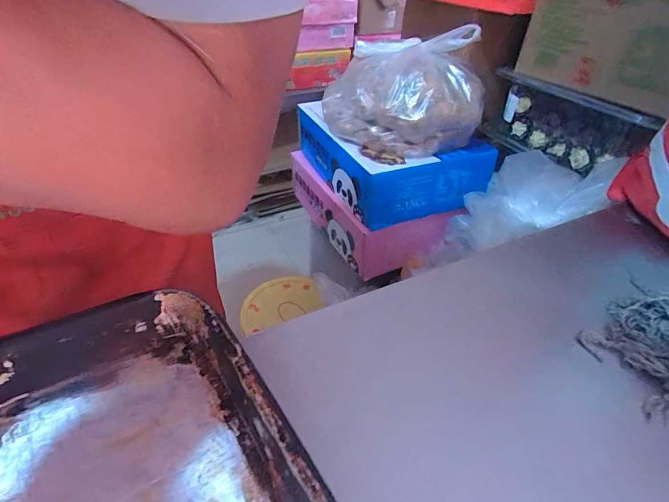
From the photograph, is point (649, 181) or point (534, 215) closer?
point (649, 181)

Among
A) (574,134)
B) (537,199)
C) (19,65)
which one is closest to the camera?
(19,65)

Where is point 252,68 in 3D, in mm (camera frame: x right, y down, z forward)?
(-38, -84, 182)

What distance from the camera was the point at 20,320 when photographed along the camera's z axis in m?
0.391

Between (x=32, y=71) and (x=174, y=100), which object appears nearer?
(x=32, y=71)

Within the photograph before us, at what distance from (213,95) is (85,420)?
19.9cm

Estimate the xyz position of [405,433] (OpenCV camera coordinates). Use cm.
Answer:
(13.6, 35.1, 75.9)

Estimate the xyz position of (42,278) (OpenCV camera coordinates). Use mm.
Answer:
(-285, 27, 387)

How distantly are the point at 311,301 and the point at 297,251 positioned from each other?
610mm

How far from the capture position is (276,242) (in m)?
1.732

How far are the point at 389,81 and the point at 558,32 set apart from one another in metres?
0.286

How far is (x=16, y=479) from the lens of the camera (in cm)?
20.4

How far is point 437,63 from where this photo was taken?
705 mm

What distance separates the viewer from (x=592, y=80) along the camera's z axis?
28.94 inches

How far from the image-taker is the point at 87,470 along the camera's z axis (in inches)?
8.13

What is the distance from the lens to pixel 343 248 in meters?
0.854

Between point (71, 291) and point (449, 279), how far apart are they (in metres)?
0.583

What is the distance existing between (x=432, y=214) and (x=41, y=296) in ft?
2.056

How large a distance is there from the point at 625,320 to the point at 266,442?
28.7 centimetres

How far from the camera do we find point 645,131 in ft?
1.554

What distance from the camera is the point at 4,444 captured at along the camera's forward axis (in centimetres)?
21.6

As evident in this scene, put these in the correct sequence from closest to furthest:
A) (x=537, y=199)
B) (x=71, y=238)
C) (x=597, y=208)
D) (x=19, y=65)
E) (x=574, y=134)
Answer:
(x=19, y=65) → (x=71, y=238) → (x=597, y=208) → (x=537, y=199) → (x=574, y=134)
